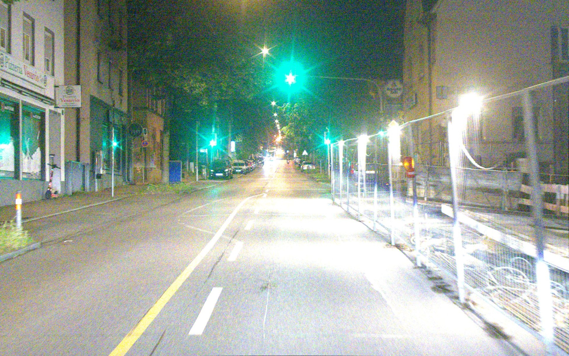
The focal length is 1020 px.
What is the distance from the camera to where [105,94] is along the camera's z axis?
45.9m

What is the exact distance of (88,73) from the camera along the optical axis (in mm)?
44460

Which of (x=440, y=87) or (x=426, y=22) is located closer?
(x=440, y=87)

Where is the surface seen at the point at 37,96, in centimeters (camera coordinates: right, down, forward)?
(-813, -256, 3373)

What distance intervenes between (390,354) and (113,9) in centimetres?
4178

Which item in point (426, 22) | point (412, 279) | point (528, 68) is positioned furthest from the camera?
point (426, 22)

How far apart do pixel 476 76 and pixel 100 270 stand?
102 ft

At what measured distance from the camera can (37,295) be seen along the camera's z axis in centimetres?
1174

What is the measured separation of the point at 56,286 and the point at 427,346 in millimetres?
5595

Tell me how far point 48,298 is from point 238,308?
90.5 inches

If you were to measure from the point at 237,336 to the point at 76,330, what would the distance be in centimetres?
152

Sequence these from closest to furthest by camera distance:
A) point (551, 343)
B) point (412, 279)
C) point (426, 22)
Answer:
point (551, 343) < point (412, 279) < point (426, 22)

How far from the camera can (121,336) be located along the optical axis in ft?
28.7

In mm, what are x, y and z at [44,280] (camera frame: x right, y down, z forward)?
(-3080, 1363, 13147)

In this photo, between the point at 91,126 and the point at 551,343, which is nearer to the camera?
the point at 551,343

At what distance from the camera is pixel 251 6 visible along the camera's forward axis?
4618cm

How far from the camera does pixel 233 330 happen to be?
9.02 meters

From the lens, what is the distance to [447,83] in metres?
42.6

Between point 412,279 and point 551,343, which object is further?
point 412,279

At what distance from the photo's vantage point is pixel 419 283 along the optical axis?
12470 millimetres

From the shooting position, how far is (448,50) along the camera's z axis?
42620mm

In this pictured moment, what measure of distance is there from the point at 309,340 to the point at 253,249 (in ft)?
26.4

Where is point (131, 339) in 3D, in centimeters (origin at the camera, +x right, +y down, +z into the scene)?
(-128, 139, 861)
